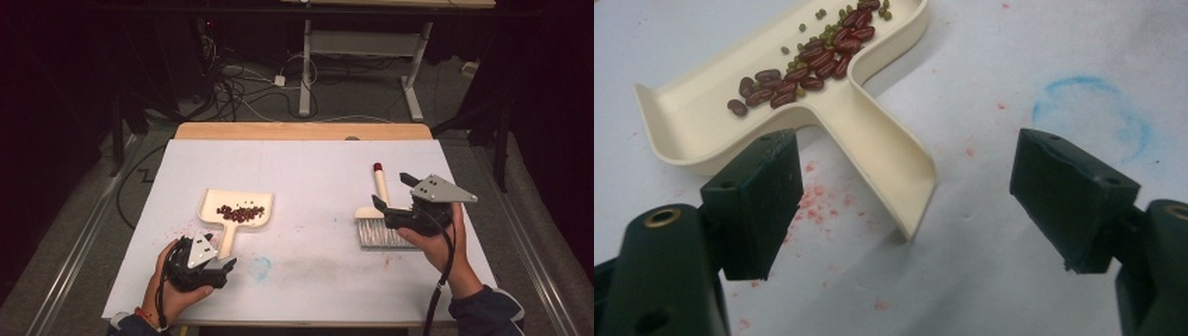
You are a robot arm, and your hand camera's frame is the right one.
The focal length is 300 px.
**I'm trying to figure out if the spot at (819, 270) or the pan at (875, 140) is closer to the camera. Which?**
That would be the spot at (819, 270).

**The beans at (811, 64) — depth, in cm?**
Estimated at 17.8 cm.

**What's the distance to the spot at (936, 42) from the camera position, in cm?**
Somewhere near 17.1 cm.

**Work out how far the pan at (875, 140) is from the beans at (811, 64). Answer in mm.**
About 68 mm apart.

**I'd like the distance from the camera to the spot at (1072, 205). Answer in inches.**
It's roughly 3.0 in from the lens.

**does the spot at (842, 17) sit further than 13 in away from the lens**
no

